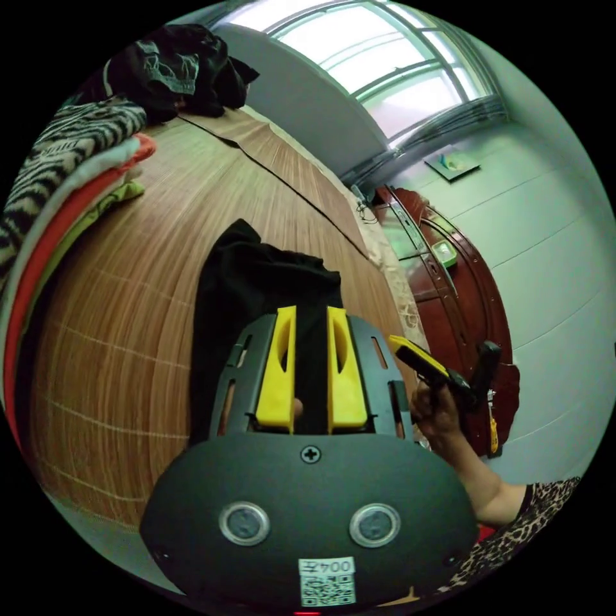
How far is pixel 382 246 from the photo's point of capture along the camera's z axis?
108.8cm

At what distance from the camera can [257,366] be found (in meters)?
0.079

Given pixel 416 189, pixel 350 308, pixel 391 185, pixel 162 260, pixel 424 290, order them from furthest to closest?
1. pixel 391 185
2. pixel 416 189
3. pixel 424 290
4. pixel 350 308
5. pixel 162 260

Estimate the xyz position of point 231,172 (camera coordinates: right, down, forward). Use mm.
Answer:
(-181, -313, 311)

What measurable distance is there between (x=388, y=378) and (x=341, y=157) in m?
2.234

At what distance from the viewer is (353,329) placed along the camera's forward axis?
3.94 inches

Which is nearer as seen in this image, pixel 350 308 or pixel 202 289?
pixel 202 289

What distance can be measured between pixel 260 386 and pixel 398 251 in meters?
1.329

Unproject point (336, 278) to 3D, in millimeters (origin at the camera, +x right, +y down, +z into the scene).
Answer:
(55, -76, 395)

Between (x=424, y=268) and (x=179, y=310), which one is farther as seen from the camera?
(x=424, y=268)

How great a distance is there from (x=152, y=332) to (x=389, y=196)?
76.07 inches

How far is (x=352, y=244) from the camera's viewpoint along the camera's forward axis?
72.8 cm

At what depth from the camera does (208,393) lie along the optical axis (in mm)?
147

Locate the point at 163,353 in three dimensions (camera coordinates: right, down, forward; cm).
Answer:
(-14.3, 3.9, 13.7)

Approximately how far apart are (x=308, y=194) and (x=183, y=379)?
67.5 cm

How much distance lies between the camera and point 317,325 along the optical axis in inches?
12.66

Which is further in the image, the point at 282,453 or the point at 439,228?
the point at 439,228

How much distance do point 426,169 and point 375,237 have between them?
1.347 meters

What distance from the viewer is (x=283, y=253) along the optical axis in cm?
30.6

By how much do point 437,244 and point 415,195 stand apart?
714 mm

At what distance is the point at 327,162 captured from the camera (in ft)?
5.093

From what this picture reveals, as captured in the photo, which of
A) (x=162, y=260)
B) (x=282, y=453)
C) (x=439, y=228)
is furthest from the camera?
(x=439, y=228)

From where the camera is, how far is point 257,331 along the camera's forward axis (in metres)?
0.097
